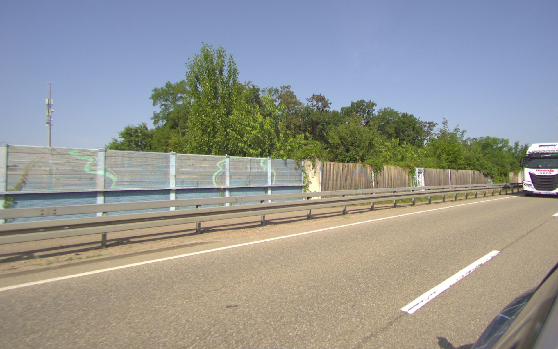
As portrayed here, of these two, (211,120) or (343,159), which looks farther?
(343,159)

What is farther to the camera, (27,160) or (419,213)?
(419,213)

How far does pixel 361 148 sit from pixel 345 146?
1.32 meters

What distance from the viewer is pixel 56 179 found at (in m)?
7.35

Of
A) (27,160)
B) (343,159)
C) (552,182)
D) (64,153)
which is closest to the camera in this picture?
(27,160)

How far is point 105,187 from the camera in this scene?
26.4ft

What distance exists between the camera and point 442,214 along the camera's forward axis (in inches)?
417

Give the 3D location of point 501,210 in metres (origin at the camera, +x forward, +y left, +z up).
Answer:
(12.11, -9.49, -1.57)

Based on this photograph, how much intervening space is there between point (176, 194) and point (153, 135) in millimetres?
28552

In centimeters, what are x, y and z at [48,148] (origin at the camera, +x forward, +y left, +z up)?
(727, 572, 56)

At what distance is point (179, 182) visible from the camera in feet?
30.9

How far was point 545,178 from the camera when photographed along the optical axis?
2042 cm

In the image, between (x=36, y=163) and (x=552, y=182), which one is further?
(x=552, y=182)

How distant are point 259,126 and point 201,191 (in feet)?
13.5

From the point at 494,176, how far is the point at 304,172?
2967cm

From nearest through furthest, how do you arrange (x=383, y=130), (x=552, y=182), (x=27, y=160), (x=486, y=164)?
(x=27, y=160), (x=552, y=182), (x=486, y=164), (x=383, y=130)

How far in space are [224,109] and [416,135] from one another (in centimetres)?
5801

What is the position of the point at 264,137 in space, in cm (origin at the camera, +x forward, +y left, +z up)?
(1334, 53, 149)

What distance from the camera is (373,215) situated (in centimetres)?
1023

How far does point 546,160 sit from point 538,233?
20412mm

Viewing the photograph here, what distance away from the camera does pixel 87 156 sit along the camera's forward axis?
25.6 feet

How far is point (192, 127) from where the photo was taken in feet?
44.6

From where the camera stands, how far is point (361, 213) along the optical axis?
10.9 m
